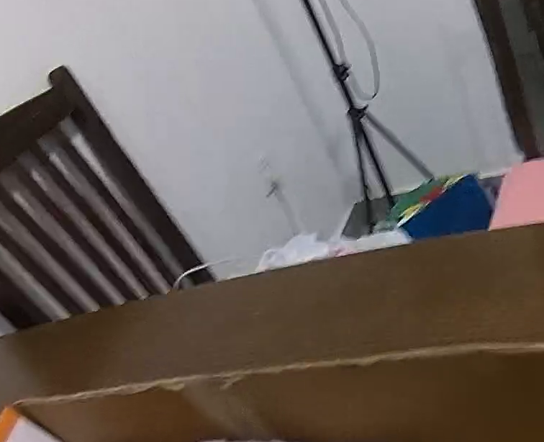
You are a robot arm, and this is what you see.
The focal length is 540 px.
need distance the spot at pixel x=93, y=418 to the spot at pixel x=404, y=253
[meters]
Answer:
0.197 meters
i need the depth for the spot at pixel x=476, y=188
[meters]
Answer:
1.291 meters
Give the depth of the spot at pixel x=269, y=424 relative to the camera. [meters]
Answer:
0.183 meters
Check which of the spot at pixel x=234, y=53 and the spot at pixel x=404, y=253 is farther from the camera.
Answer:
The spot at pixel x=234, y=53
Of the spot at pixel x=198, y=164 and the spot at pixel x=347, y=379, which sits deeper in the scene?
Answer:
The spot at pixel x=198, y=164
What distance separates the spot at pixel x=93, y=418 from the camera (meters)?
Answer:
0.230 meters
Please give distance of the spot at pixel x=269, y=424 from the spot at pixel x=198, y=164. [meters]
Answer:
1.095 meters
